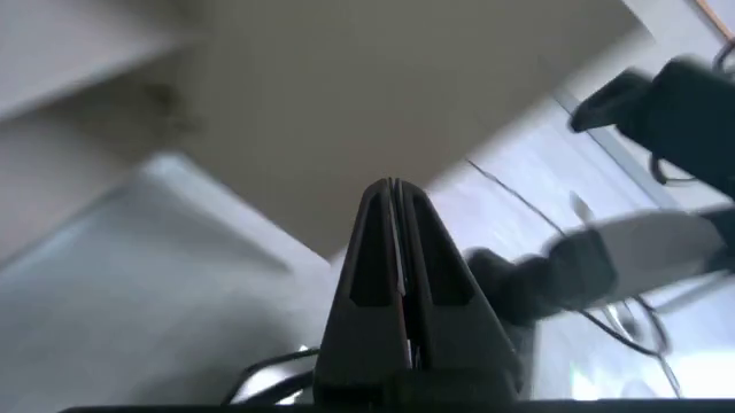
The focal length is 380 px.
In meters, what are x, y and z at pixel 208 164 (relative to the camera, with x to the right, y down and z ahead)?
(-0.312, -0.093, 0.741)

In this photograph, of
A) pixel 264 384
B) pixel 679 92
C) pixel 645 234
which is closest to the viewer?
pixel 679 92

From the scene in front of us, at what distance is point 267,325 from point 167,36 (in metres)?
0.58

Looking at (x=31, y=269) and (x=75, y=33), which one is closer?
(x=75, y=33)

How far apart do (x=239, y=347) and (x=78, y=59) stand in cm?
57.7

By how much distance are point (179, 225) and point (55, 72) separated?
1.500 feet

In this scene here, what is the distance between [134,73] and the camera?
2.109 ft

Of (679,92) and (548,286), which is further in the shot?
(548,286)

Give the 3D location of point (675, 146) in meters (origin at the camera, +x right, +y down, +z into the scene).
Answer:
(0.187, -0.040, 0.224)

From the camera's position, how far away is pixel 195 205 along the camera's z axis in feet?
2.76

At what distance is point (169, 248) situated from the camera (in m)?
0.77

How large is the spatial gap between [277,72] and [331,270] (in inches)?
21.92

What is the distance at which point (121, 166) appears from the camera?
68.6cm

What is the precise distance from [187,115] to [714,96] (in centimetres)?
69.4

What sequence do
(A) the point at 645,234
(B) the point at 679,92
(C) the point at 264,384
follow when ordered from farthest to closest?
(C) the point at 264,384
(A) the point at 645,234
(B) the point at 679,92

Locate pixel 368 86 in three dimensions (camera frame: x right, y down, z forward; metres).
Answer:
(0.003, -0.166, 0.498)

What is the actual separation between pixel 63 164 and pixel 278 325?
1.649 feet

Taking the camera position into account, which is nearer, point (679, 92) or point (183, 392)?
point (679, 92)

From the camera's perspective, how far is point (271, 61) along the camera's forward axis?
0.53m

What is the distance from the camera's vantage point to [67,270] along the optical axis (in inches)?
25.66

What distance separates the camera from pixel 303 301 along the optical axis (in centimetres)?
89.9

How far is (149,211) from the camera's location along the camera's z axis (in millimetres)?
778

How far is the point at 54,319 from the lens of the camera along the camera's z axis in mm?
615
